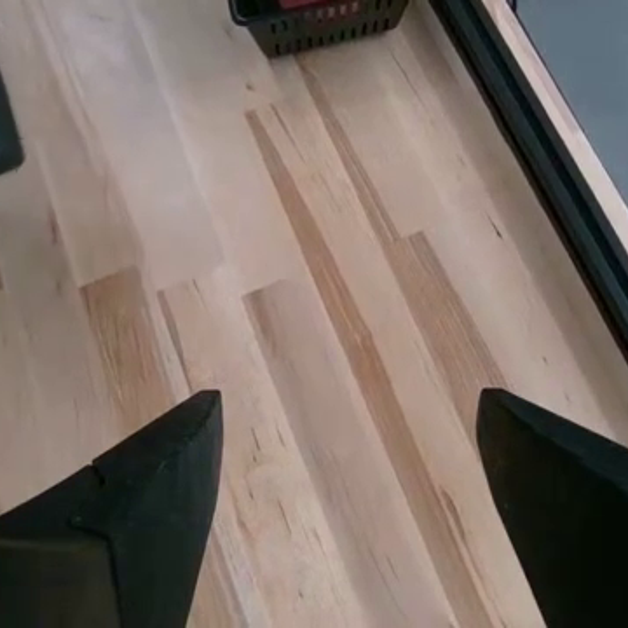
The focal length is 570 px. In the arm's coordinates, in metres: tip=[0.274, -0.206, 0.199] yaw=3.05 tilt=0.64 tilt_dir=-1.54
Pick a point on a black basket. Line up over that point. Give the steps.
Black basket: at (316, 25)
Spot straight below the gripper: (355, 450)
Offset right in the image ~ -0.019 m
Offset up in the image ~ 0.246 m
Image right, in the arm's axes = (cos(yaw), sin(yaw)) = (cos(3.05), sin(3.05)) = (-0.996, 0.091)
Image up, in the arm's axes = (-sin(yaw), cos(yaw)) = (-0.091, -0.996)
Move = offset right * image right + offset up * image up = -0.019 * (-0.996, 0.091) + 0.246 * (-0.091, -0.996) = (-0.003, -0.247) m
Goal = tip + move = (0.274, -0.206) + (-0.003, -0.247) = (0.271, -0.453) m
Distance to move = sqrt((-0.003)**2 + (-0.247)**2) = 0.247 m
Lined up to begin with (within 0.02 m)? 0.247 >= 0.02, so no
